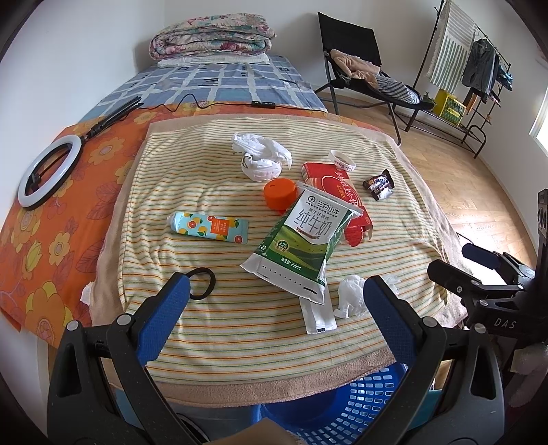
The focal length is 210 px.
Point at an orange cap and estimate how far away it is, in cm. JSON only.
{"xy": [280, 190], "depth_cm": 29.2}
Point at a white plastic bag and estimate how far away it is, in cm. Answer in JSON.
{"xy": [263, 156], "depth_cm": 31.4}
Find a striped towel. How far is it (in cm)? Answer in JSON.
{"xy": [244, 334], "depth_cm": 20.2}
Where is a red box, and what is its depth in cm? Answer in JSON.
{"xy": [324, 176], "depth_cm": 33.6}
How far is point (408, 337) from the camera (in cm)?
6.1
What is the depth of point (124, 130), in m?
0.418
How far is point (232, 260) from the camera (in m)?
0.250
